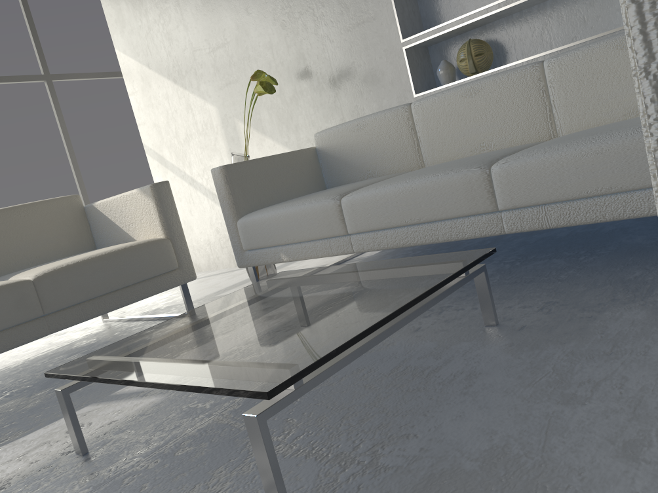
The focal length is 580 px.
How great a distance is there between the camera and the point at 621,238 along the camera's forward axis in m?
1.94

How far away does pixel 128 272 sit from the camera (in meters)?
2.25

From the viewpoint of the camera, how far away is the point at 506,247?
2.27 meters

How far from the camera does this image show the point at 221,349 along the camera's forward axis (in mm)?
1089

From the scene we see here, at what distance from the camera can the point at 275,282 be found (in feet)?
5.48

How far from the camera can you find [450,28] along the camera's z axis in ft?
8.17

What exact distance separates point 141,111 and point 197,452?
11.0 ft

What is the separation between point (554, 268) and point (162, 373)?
1248mm

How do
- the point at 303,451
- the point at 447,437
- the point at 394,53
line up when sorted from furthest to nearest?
the point at 394,53, the point at 303,451, the point at 447,437

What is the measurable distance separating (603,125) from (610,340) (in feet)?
3.23

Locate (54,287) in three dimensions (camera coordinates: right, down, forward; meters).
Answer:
(-0.96, 0.14, 2.04)

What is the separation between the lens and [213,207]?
3802 millimetres

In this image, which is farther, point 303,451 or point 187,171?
point 187,171

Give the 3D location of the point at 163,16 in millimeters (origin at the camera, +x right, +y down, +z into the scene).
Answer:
(-1030, -1432, 3620)

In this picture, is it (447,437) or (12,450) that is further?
(12,450)

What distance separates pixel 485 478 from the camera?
802 mm

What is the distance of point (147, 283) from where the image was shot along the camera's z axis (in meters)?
2.32

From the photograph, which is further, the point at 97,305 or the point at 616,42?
the point at 97,305

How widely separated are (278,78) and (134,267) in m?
1.43

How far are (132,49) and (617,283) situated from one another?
11.4 ft

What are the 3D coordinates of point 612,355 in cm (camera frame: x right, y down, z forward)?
(53, 20, 108)

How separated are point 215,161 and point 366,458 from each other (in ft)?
9.75

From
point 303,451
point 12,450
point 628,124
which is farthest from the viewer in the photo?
point 628,124
